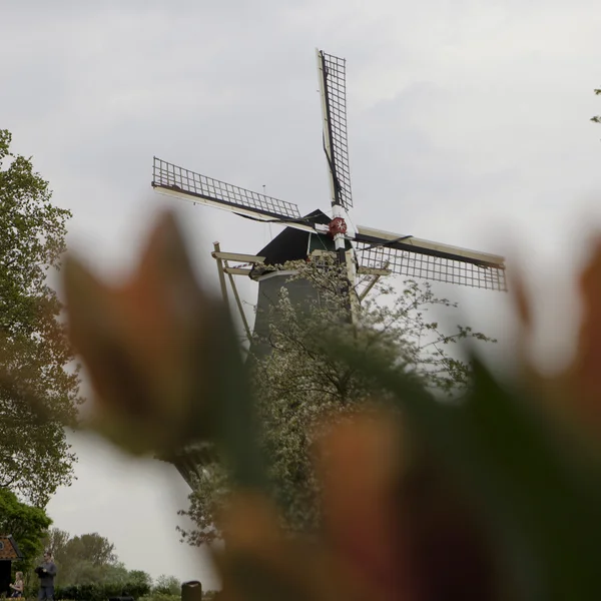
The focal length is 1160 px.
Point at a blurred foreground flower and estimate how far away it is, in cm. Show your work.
Position in the image: (152, 347)
Opposite edges: (160, 218), (170, 451)
Span in pixels = √((170 - 160)² + (451 - 218)²) = 233 px
Physical span ≈ 6.0 cm
Depth = focal length × physical span / span in pixels = 1160 × 6.0 / 233 = 29.9 cm
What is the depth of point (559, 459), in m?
0.294
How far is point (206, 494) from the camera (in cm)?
29.8
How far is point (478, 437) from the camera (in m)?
0.294
